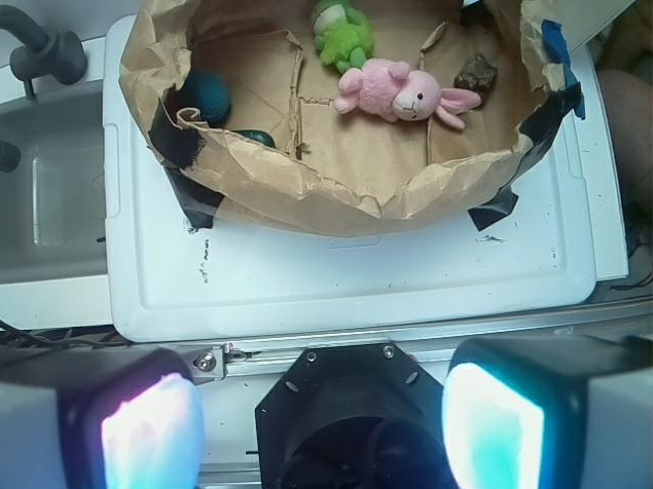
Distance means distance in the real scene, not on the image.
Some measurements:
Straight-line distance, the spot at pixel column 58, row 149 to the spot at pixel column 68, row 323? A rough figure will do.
I get 0.16 m.
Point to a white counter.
column 337, row 276
